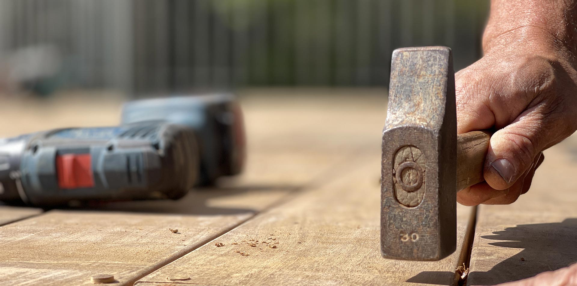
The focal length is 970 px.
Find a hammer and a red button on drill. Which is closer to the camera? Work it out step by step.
Hammer: pixel (424, 157), depth ≈ 54.7 cm
Red button on drill: pixel (74, 171), depth ≈ 80.0 cm
Depths: 54.7 < 80.0
Closer: hammer
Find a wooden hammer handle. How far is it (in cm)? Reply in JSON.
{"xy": [471, 157], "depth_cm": 59.3}
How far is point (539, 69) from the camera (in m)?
0.628
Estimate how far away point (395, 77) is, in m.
0.574
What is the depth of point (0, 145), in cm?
83.2
